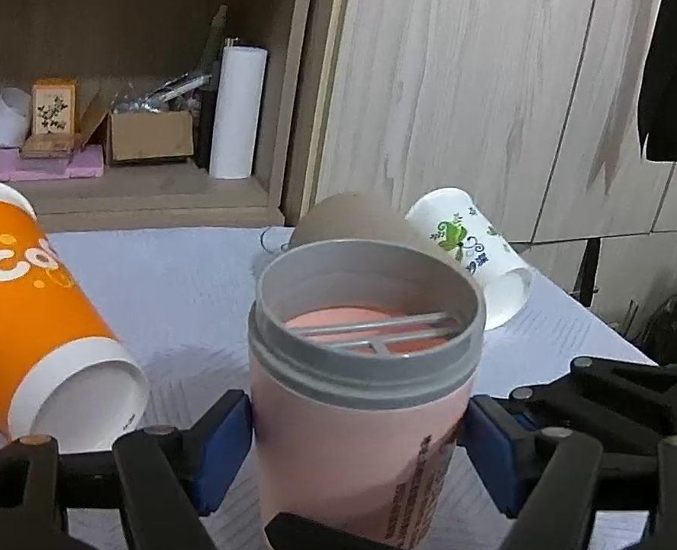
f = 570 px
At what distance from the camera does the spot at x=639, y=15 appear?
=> Approximately 74.7 centimeters.
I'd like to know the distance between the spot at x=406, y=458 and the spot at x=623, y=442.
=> Approximately 6.5 centimeters.
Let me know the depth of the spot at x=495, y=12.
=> Approximately 65.8 centimeters.
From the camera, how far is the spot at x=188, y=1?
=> Approximately 81.6 centimeters.
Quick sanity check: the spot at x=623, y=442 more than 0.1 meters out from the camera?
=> Yes.
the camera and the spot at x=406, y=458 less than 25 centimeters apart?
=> Yes.
